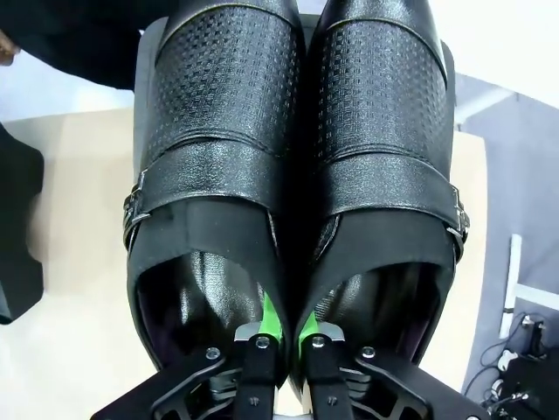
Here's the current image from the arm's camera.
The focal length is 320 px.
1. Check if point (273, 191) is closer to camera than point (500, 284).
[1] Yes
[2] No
[1]
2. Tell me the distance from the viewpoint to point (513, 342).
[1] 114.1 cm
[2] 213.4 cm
[1]
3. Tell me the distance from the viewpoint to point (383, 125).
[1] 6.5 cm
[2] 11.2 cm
[2]
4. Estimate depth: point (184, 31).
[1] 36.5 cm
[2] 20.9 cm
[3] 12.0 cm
[3]
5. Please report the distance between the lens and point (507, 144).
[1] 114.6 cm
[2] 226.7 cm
[1]
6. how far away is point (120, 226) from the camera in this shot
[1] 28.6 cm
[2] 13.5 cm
[1]
